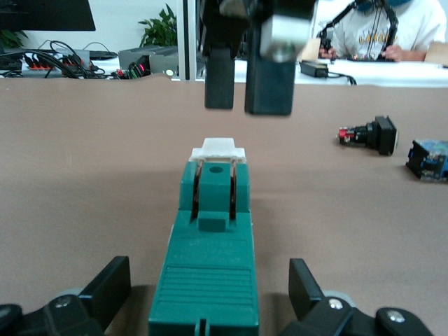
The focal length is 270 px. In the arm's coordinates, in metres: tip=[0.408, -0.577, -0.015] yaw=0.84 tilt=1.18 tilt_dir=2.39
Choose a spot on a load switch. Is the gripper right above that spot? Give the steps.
Load switch: pixel (212, 258)
Spot straight below the gripper: (209, 273)
Gap right in the image ~ 0.002 m
Gap up in the image ~ -0.022 m (measured in the arm's xy plane; from this camera angle, the point appears above the landing spot)
Image right, in the arm's axes = (cos(yaw), sin(yaw)) = (cos(0.84), sin(0.84)) = (0.667, 0.745)
Image up, in the arm's axes = (-sin(yaw), cos(yaw)) = (-0.745, 0.667)
Move = gap right * image right + gap up * image up = 0.002 * (0.667, 0.745) + (-0.022) * (-0.745, 0.667) = (0.018, -0.013) m
Goal = tip + move = (0.408, -0.577) + (0.018, -0.013) = (0.426, -0.590) m
Distance to move = sqrt(0.018**2 + (-0.013)**2) = 0.022 m
Lined up (within 0.02 m)? 0.022 >= 0.02, so no
